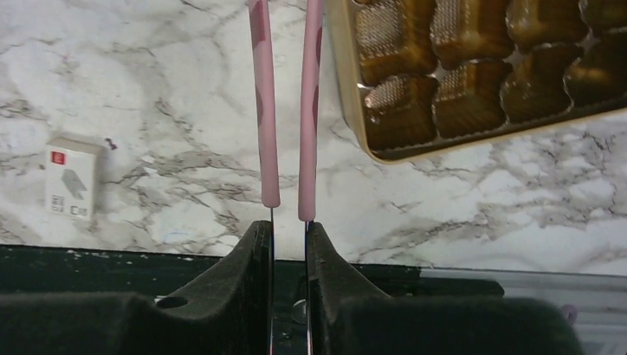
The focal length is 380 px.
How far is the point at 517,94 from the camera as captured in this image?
262 millimetres

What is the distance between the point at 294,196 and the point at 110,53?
0.159m

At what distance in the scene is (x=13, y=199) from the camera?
268 mm

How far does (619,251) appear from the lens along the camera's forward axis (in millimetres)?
366

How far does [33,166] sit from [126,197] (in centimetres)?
6.5

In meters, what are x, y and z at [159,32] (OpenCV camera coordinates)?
(-0.096, -0.090, 0.232)

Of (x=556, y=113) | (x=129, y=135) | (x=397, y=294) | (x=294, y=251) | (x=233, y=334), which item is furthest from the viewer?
(x=397, y=294)

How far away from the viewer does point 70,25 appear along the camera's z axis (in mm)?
223

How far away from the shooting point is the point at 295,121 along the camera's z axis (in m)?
0.268

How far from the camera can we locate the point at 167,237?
298 mm

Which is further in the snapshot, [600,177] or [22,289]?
[600,177]

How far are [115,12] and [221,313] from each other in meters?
0.229

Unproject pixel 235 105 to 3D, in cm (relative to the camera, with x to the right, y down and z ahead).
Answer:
(-5.3, -5.0, 25.8)

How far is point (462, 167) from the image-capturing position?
30.2 cm

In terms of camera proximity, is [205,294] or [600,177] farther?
[600,177]

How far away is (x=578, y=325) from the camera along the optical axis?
40.8cm

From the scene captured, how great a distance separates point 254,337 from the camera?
0.274 feet

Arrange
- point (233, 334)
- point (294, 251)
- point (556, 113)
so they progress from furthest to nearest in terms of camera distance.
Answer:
1. point (294, 251)
2. point (556, 113)
3. point (233, 334)

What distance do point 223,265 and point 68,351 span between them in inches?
2.66

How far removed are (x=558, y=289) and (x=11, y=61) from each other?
0.497 metres

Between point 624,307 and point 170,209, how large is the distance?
47.4 cm

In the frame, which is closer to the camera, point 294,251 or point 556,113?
point 556,113

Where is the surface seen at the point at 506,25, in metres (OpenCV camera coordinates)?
(0.106, -0.084, 0.209)
